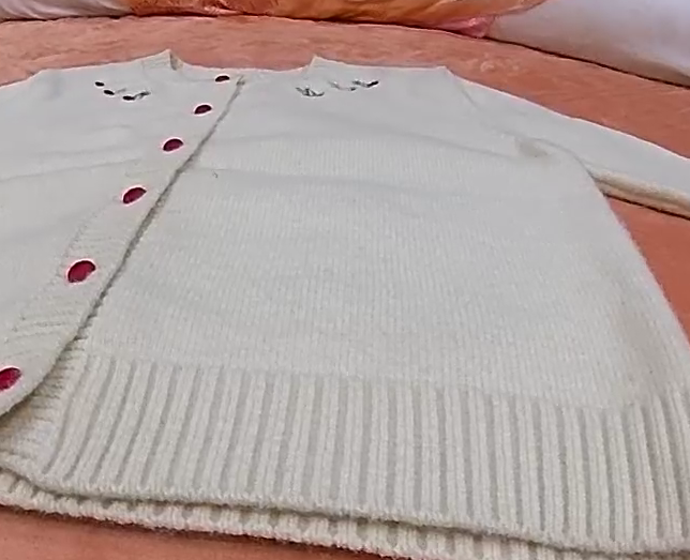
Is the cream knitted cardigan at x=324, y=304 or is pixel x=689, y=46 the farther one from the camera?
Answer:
pixel x=689, y=46
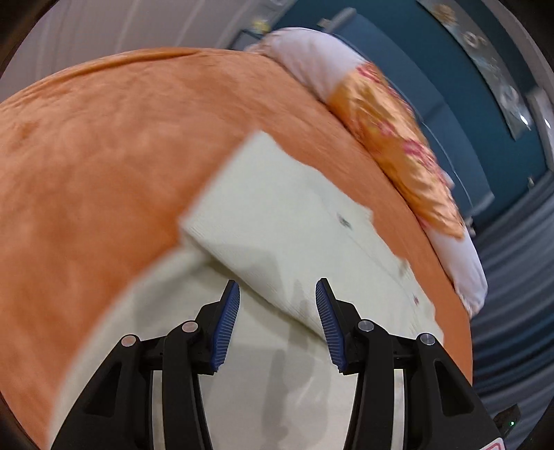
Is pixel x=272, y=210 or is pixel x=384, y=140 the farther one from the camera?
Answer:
pixel x=384, y=140
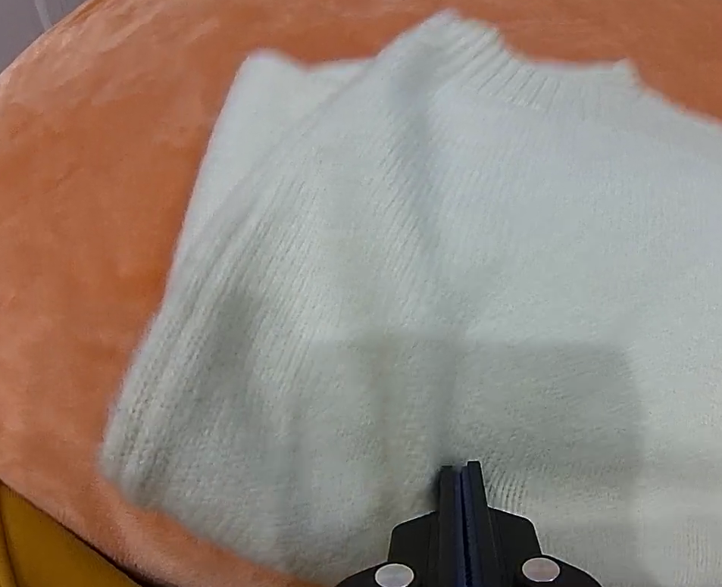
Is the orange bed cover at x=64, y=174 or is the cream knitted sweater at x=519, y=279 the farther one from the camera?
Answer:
orange bed cover
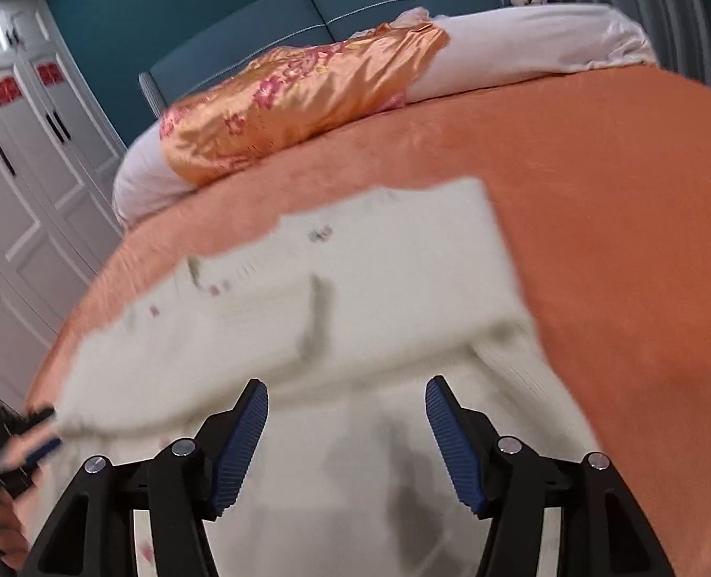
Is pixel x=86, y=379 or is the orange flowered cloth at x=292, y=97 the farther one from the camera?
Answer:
orange flowered cloth at x=292, y=97
